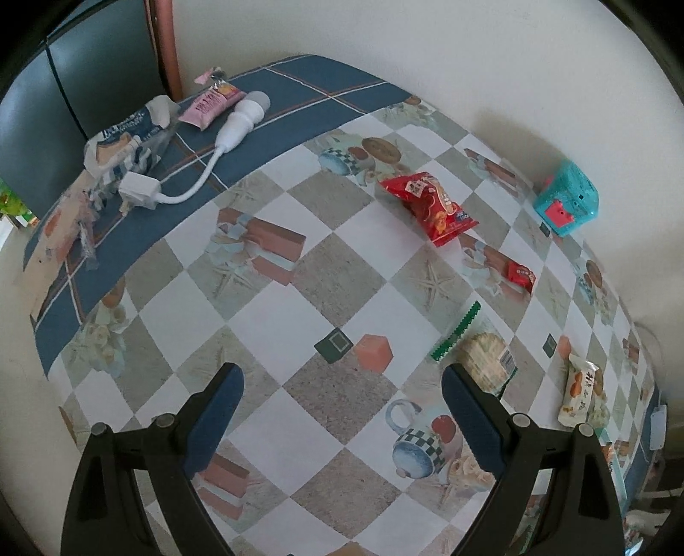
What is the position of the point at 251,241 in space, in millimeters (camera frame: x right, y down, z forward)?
(-81, -48, 225)

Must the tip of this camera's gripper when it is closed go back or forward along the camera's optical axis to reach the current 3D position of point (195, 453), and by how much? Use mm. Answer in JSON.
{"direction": "back", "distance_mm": 71}

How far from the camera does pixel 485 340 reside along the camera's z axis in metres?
0.20

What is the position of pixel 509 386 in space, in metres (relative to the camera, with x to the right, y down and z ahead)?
(0.164, 0.090, 0.207)

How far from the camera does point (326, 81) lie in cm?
35.0

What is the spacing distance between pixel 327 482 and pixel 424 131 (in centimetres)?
43.8

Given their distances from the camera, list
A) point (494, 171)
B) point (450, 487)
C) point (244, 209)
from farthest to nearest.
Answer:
point (494, 171)
point (244, 209)
point (450, 487)

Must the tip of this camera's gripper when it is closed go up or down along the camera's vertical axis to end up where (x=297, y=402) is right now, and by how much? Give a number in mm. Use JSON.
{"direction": "down", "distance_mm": 47}

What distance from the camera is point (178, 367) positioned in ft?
0.59

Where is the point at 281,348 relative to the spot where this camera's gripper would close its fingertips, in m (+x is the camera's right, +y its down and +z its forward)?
(-0.046, 0.007, 0.066)

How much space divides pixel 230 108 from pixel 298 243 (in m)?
0.27

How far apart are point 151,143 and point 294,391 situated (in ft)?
1.06

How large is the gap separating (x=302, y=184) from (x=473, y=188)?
218 mm

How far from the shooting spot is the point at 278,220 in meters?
0.24

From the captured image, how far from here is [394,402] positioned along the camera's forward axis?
19.3cm

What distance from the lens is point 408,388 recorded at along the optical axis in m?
0.20

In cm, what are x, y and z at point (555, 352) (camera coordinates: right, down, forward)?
(24.9, 6.8, 22.5)

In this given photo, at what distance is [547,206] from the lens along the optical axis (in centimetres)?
27.6

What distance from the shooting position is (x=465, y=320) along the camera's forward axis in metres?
0.21

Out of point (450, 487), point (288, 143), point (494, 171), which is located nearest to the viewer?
point (450, 487)

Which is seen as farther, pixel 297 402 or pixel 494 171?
pixel 494 171

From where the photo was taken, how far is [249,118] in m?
0.26

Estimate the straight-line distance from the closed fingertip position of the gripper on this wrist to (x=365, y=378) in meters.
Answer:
0.08

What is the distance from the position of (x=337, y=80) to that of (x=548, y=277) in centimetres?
46.3

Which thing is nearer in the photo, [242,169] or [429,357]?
[429,357]

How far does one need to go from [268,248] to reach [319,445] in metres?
0.17

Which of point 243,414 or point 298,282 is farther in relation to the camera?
point 298,282
